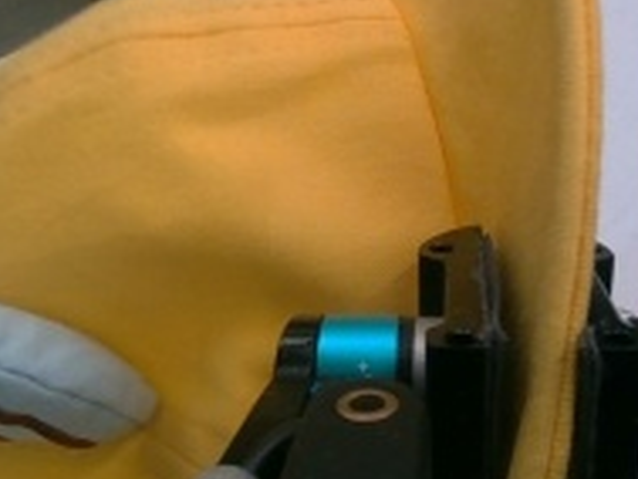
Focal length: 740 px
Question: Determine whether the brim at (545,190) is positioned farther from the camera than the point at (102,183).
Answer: No.

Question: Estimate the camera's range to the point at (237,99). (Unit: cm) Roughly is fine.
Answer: Looks like 16 centimeters.

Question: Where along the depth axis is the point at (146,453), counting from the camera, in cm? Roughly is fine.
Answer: Around 18 centimeters.

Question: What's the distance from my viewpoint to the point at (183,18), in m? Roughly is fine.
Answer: That's 0.16 meters.

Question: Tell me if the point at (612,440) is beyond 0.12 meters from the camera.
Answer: No.

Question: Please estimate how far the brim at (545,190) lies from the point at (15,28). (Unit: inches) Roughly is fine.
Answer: Close to 57 inches.

